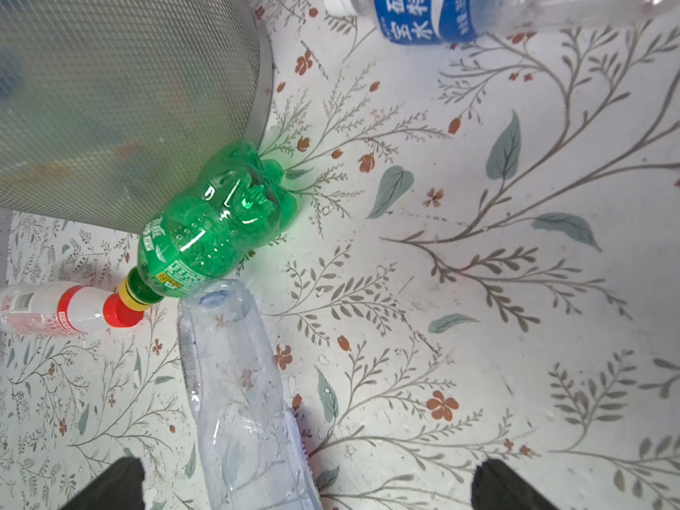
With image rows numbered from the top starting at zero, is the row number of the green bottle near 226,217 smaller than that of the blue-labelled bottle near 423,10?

no

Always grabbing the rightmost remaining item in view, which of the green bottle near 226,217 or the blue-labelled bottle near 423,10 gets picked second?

the green bottle

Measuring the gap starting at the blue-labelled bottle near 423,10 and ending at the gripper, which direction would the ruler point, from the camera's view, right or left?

left

